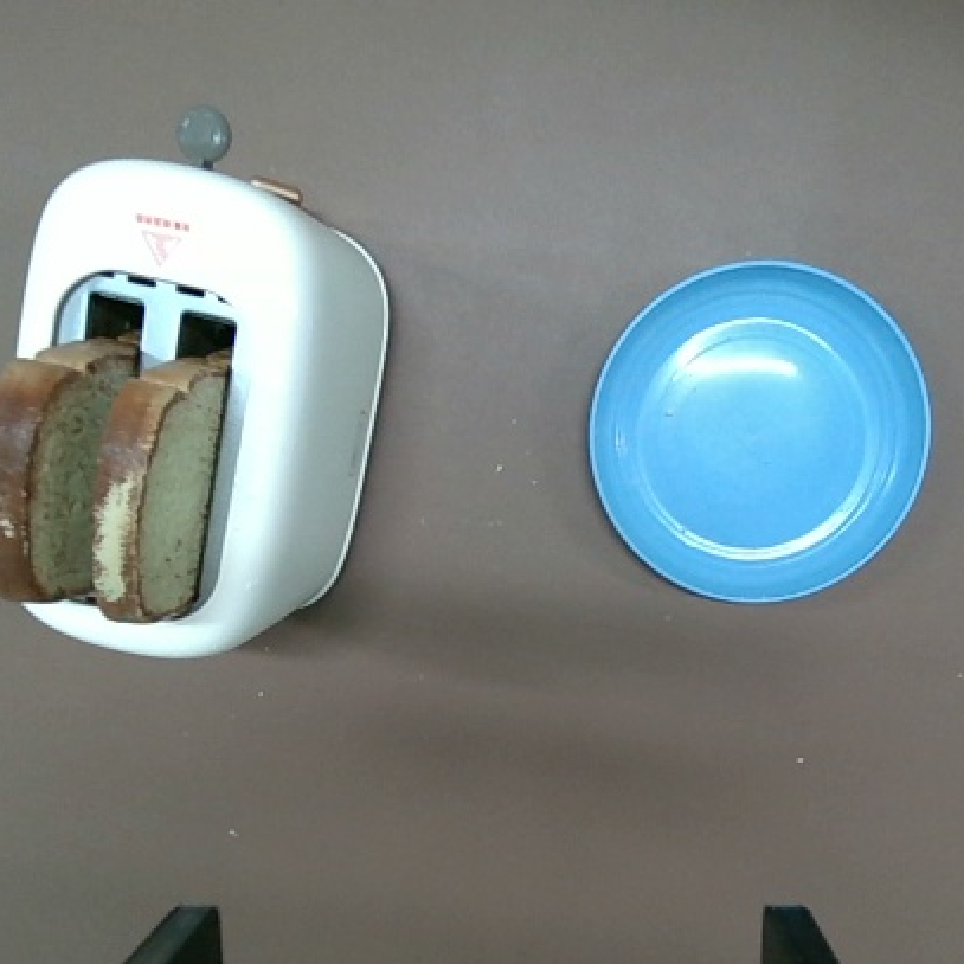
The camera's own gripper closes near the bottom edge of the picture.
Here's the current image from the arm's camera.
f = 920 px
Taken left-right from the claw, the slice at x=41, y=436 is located 18 centimetres to the left.
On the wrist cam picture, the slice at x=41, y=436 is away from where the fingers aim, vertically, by 10 centimetres up.
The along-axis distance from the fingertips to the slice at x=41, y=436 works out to 19 centimetres.
